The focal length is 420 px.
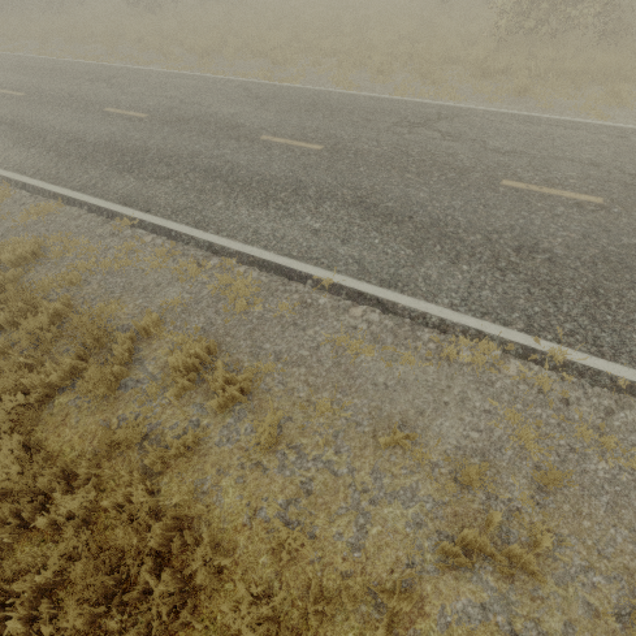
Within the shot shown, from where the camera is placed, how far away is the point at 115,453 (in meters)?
5.35

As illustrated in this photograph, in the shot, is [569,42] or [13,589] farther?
[569,42]

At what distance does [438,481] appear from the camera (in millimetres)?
4421

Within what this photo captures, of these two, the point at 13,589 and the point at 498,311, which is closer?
the point at 13,589

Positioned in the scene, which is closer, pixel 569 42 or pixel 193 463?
pixel 193 463

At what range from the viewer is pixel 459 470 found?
4.48 m

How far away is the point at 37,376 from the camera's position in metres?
5.86

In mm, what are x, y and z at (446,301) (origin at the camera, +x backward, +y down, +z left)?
(-6067, -238, -1922)

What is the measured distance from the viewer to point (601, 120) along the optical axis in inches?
383

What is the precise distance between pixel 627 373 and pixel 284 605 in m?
4.73

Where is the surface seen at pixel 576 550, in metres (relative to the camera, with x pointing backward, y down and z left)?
(-3.77, 2.26, -2.51)

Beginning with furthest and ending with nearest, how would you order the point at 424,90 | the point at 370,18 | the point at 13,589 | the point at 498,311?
1. the point at 370,18
2. the point at 424,90
3. the point at 498,311
4. the point at 13,589

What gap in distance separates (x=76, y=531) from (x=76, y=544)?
0.74 metres

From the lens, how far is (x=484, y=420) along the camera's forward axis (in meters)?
4.85

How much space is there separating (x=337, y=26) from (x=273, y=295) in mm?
15343

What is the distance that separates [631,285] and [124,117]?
42.9ft

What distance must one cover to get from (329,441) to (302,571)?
1.39 m

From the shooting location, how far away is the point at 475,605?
3.61 m

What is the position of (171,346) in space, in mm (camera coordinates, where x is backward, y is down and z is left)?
(-6312, 443, 2155)

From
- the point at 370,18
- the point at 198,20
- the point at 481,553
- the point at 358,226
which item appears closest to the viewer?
the point at 481,553

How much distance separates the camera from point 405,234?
7201 mm

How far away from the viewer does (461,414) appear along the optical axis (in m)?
4.95

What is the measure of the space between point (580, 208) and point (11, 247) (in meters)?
10.6
